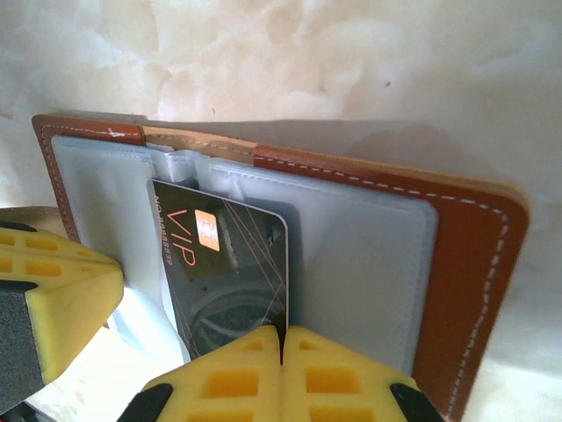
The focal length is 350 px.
[INFO] more remote of the wallet at <474, 255> and the black credit card at <220, 264>: the black credit card
[INFO] point <22, 137> depth (from camera): 14.7 cm
[INFO] point <438, 262> distance from lens: 7.5 cm
[INFO] the wallet at <474, 255> / point <130, 232> distance: 10.8 cm
[INFO] distance between the black credit card at <220, 264> and point <499, 273>: 7.0 cm
[INFO] point <424, 343> distance to camera: 8.5 cm
